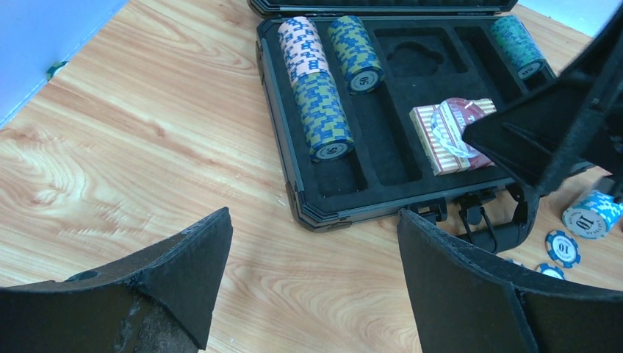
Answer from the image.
Question: How far is the case at pixel (444,60) from the end of the gripper fingers in millimeters?
Answer: 292

